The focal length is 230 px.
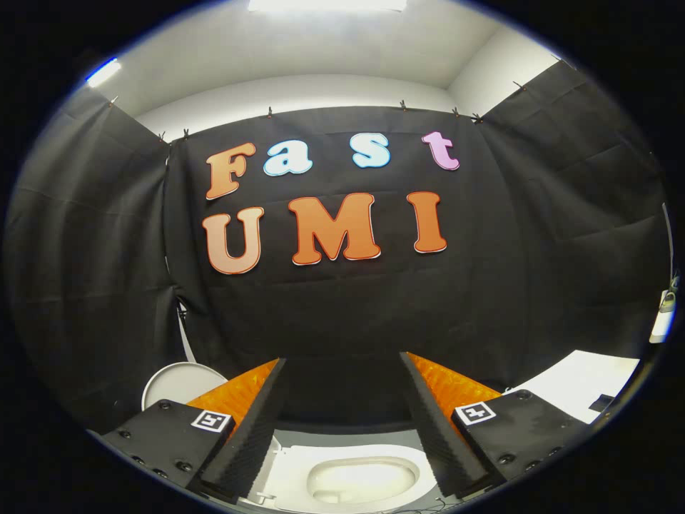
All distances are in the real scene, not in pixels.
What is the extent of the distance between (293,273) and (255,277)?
184 mm

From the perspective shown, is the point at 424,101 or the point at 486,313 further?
the point at 424,101

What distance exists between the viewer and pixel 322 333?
994 mm

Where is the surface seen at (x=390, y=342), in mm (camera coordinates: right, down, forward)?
(220, 442, 981)

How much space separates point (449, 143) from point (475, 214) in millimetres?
507

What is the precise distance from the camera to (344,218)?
101.1cm

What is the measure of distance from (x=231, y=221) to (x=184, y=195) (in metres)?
0.394

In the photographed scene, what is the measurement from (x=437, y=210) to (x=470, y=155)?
0.514 metres

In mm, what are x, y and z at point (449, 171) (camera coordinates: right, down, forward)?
(561, -519, 1063)

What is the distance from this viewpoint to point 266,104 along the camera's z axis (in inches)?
44.53

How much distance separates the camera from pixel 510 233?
100.8 centimetres

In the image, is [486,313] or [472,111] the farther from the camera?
[472,111]

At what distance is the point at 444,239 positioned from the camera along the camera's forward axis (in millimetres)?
1017

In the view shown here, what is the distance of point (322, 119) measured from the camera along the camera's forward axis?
1.096 meters

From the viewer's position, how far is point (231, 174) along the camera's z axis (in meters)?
1.053

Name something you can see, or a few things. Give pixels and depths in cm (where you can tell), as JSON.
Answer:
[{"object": "white ceiling", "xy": [306, 51]}, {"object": "black cloth wall", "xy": [342, 314], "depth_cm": 99.1}, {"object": "toilet", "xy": [353, 479]}, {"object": "round white disc", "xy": [182, 382]}]

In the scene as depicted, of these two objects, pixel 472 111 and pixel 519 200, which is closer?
pixel 519 200

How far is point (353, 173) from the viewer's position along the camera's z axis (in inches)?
41.12
